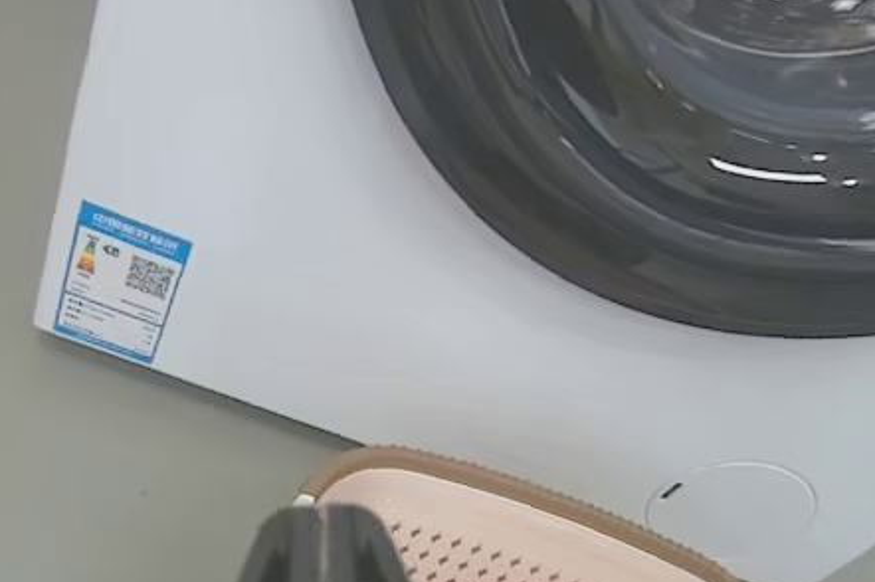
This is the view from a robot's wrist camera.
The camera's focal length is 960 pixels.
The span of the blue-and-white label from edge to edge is 6.8 cm.
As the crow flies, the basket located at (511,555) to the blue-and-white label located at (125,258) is 29.5 cm.
